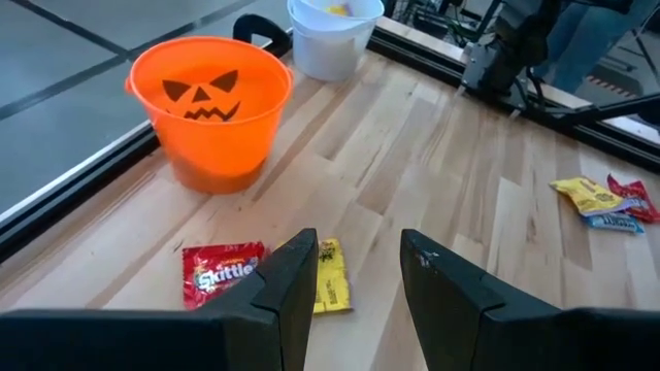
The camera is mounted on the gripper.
(1) Looking at this shot, is the orange bucket at x=209, y=83 on the left side of the fingertips?
Solution: yes
(2) which vertical way in the frame should the gripper move to line up with the red candy packet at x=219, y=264?
Solution: down
(3) Which vertical direction in the image takes the gripper away from the orange bucket at x=209, y=83, down or up?
Solution: down
(4) in the photo, which way should the gripper shift sideways to get in line with the red candy packet?
Solution: left
